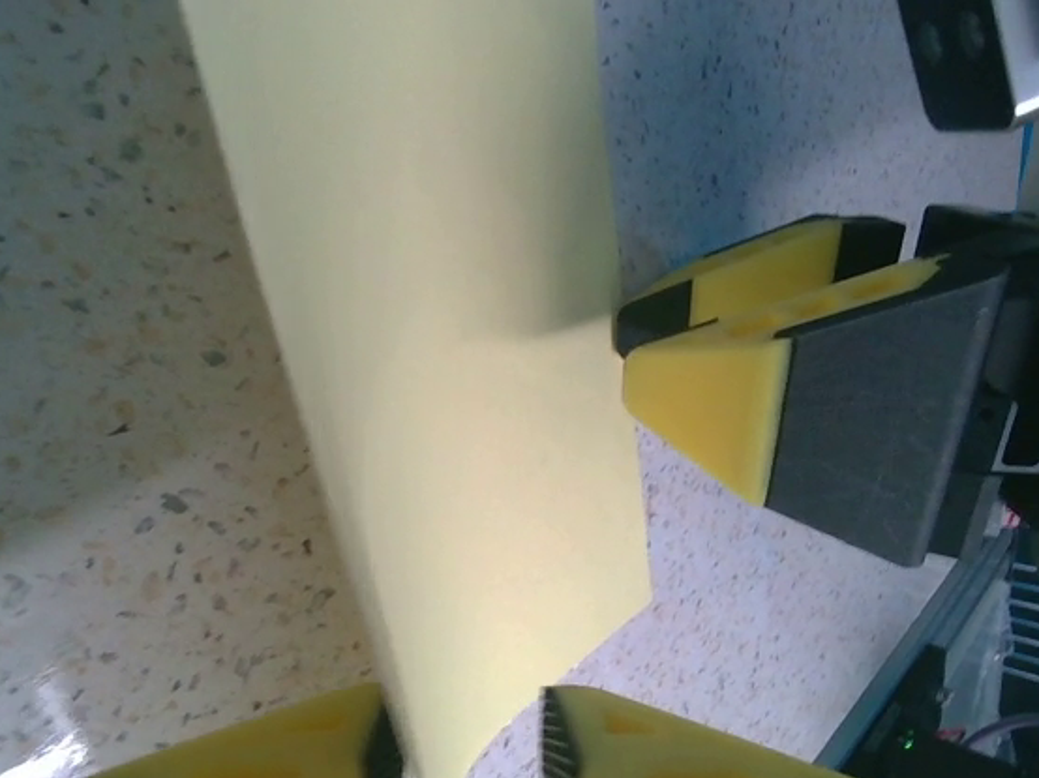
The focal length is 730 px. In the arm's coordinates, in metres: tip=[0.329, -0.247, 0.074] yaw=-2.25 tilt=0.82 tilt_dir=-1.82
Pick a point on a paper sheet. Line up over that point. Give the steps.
Paper sheet: pixel (415, 141)
Where the gripper would land: (241, 589)
Gap right in the image ≈ 0.042 m
Gap up in the image ≈ 0.087 m
Image right, in the arm's axes = (cos(yaw), sin(yaw)) = (cos(-2.25), sin(-2.25)) = (-0.628, -0.778)
Image up, in the arm's axes = (-sin(yaw), cos(yaw)) = (0.778, -0.628)
Move = gap right * image right + gap up * image up = 0.042 * (-0.628, -0.778) + 0.087 * (0.778, -0.628) = (0.041, -0.087) m
New position = tip + move = (0.329, -0.247) + (0.041, -0.087) = (0.370, -0.334) m
Length of the move = sqrt(0.041^2 + (-0.087)^2) = 0.096 m
Lined up before the move (within 0.02 m)? 0.096 >= 0.02, so no
